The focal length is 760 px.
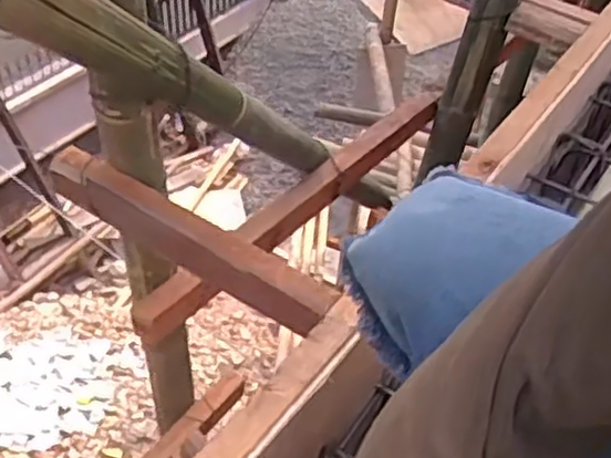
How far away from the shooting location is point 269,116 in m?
1.03

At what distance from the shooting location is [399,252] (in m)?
0.51

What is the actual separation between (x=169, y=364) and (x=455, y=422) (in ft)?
3.06

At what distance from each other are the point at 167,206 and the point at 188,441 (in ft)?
1.92

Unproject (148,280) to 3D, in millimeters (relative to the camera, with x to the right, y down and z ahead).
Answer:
(-223, 74, 1101)

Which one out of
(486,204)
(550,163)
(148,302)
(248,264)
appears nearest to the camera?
(486,204)

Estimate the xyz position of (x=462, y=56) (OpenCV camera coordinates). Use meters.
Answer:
(0.283, -0.312, 1.363)

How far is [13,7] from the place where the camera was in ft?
1.92

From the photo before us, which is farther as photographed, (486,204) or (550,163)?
(550,163)

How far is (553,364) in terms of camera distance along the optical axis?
34.8cm

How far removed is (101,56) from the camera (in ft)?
2.30

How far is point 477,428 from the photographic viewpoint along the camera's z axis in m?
0.39

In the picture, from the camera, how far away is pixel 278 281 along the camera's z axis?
80.1cm

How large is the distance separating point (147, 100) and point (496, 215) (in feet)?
1.51

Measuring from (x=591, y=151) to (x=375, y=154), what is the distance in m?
0.39

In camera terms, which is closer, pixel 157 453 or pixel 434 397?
pixel 434 397

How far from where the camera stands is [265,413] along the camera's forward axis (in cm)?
67.2

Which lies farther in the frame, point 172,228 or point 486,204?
point 172,228

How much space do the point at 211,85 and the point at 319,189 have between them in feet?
1.54

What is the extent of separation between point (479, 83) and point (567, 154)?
11.14 inches

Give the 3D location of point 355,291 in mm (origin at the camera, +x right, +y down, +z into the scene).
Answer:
(37, 46, 562)

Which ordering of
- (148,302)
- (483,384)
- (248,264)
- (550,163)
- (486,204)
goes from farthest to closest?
1. (550,163)
2. (148,302)
3. (248,264)
4. (486,204)
5. (483,384)

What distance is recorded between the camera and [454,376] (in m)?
0.39
